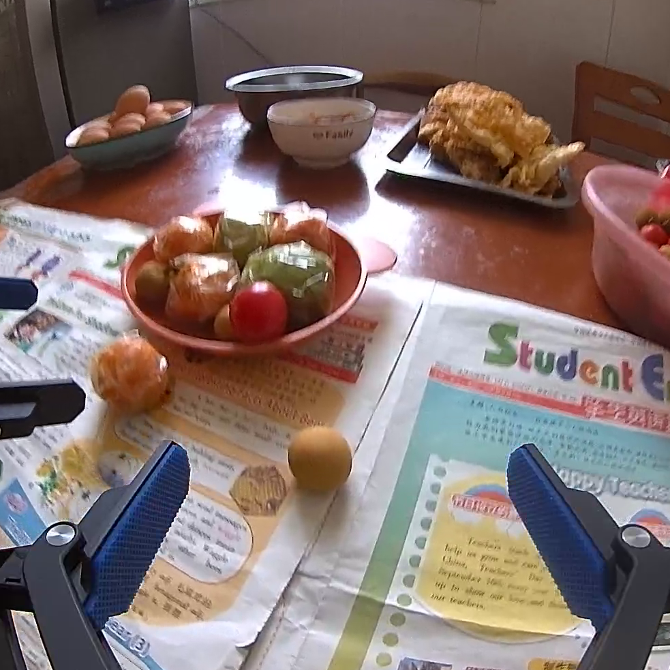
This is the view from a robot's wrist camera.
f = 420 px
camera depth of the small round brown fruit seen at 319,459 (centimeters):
16
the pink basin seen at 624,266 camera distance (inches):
9
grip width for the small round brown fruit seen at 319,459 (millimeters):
26
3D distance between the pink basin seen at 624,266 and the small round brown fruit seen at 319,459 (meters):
0.22
